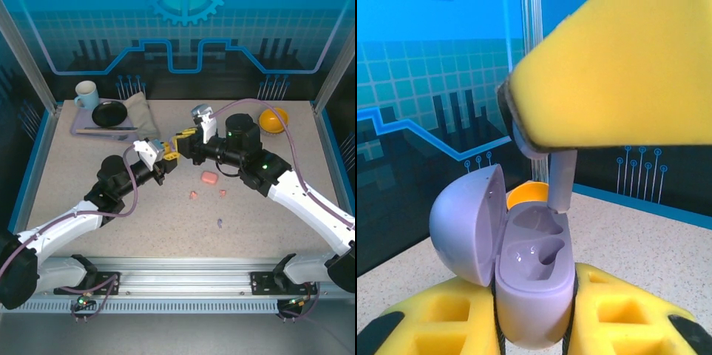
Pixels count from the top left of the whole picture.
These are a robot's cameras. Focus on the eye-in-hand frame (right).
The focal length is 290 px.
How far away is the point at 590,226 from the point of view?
25.30 inches

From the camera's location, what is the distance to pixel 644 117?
45 mm

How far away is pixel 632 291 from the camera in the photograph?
0.075 metres

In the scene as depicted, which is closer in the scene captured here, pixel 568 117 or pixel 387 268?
pixel 568 117

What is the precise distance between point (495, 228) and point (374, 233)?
1.843 feet

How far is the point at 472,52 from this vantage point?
650mm

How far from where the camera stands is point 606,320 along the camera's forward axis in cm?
7.4

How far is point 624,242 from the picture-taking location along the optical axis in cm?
58.3

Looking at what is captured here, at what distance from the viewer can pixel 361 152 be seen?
0.505 m

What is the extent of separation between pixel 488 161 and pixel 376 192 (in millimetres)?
290

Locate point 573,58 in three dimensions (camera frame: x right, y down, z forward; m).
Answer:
(0.006, -0.019, 0.046)

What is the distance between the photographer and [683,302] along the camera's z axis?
44.1cm

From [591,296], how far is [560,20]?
77.7 cm

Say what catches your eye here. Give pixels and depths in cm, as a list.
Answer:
- open purple case (532, 296): 6.7 cm

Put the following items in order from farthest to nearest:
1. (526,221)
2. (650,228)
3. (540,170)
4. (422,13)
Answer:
(540,170) → (650,228) → (422,13) → (526,221)

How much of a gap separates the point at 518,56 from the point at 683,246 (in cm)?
60.1

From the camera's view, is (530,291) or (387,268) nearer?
(530,291)

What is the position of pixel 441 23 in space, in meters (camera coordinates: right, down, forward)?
(-0.190, -0.313, 0.577)
